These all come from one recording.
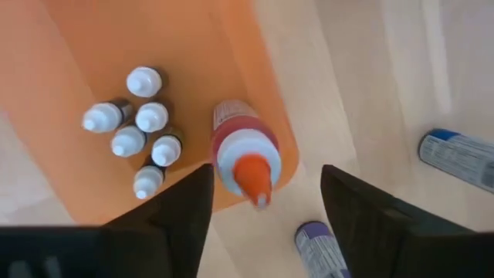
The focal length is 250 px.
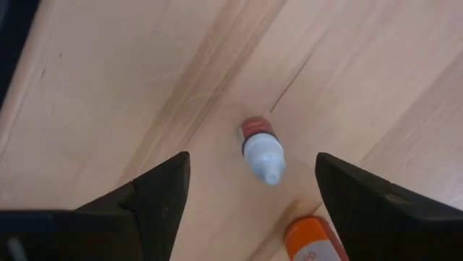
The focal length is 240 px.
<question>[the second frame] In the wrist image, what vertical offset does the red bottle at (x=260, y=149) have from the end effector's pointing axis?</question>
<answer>Up: 1 cm.</answer>
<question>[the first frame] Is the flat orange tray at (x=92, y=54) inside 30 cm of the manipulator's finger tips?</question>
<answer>Yep.</answer>
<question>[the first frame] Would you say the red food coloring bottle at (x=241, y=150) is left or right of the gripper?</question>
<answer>Left.</answer>
